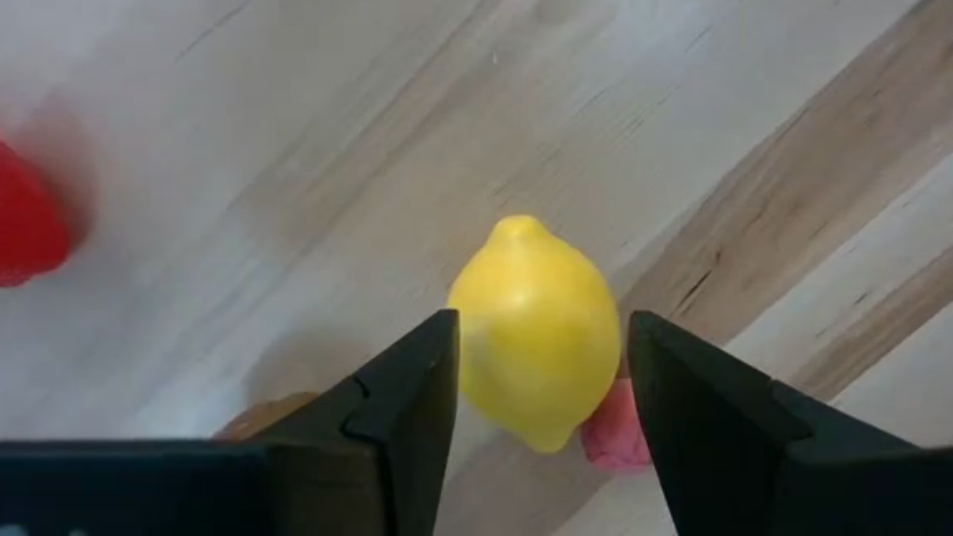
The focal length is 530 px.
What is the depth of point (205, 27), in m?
0.124
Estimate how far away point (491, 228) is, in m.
0.146
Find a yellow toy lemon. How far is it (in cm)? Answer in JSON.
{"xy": [535, 331], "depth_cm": 12.2}
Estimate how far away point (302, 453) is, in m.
0.039
